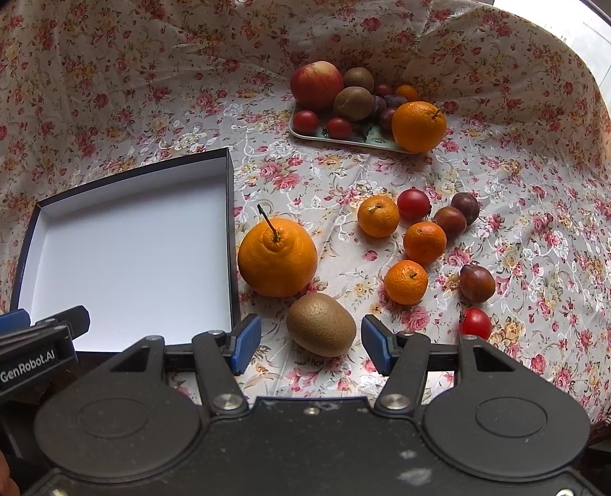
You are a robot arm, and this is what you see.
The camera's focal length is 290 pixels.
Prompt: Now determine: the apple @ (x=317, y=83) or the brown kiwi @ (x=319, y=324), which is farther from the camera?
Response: The apple is the farther one.

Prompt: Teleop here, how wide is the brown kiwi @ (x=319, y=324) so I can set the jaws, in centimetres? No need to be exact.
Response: About 5 cm, judging by the image.

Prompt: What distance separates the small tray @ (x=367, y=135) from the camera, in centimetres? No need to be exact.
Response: 35 cm, roughly.

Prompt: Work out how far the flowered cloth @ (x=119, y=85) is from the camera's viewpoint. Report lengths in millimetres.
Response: 321 mm.

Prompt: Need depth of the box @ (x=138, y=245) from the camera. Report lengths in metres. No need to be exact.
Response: Its depth is about 0.27 m.

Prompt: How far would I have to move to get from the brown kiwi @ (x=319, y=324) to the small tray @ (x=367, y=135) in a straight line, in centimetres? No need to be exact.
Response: It's about 27 cm.

